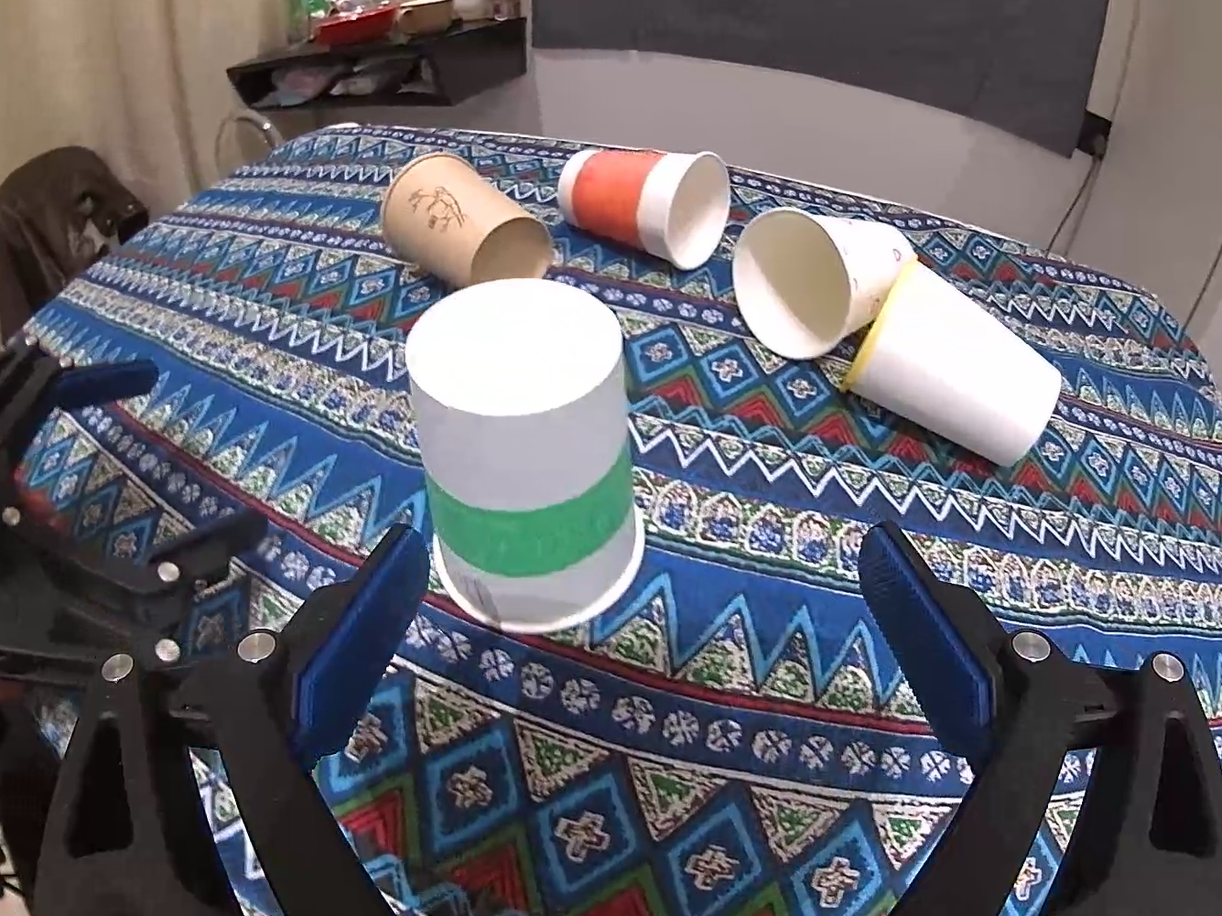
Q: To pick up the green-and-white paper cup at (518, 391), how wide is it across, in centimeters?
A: ~5.2 cm.
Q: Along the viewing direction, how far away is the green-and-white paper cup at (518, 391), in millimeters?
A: ~120 mm.
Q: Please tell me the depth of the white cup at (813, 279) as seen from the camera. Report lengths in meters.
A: ~0.264 m.
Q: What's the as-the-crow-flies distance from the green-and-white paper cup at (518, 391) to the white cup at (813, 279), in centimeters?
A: ~18.9 cm.
